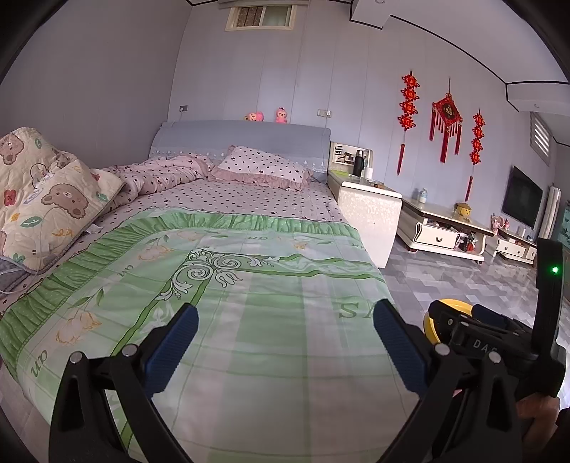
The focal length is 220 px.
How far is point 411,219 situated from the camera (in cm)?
200.9

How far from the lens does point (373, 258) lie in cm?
150.1

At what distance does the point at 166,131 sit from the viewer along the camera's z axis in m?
2.077

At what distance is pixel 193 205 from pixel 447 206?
10.016 ft

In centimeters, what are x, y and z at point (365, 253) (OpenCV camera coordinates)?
(27.6, 3.7, 71.6)

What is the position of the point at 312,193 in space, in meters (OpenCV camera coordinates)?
(0.195, -0.350, 1.535)

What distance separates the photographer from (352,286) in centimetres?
52.4

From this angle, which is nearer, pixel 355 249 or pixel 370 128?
pixel 355 249

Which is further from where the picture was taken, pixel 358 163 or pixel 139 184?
pixel 358 163

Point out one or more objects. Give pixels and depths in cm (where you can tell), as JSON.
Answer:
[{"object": "green floral quilt", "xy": [249, 321], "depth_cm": 39.8}, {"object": "bed", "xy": [249, 221], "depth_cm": 90.7}, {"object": "yellow-rimmed trash bin", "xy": [429, 322]}]

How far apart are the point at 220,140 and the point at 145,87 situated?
1.160 metres

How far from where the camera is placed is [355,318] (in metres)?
0.416

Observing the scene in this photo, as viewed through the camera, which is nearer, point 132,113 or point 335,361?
point 335,361

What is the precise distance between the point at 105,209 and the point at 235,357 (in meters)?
0.981

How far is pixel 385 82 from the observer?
6.136 feet

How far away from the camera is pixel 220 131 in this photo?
2.041 meters

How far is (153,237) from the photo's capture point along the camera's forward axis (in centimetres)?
66.8

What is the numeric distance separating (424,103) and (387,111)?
0.578 metres
